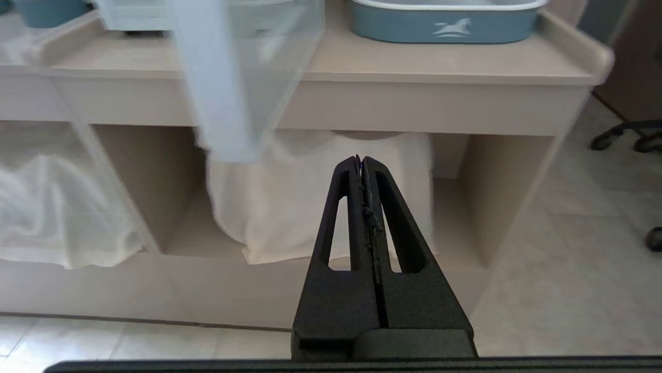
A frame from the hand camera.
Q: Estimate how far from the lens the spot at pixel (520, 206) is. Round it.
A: roughly 26 in
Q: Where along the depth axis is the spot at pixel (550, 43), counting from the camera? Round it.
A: roughly 22 in
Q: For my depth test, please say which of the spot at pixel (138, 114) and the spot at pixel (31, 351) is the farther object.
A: the spot at pixel (31, 351)
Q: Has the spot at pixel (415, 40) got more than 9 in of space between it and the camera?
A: yes
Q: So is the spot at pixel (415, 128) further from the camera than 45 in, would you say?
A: no
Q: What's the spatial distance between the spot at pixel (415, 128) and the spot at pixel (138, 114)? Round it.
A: roughly 18 in
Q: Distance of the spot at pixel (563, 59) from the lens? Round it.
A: roughly 20 in
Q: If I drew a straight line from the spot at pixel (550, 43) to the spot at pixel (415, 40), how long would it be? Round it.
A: roughly 9 in
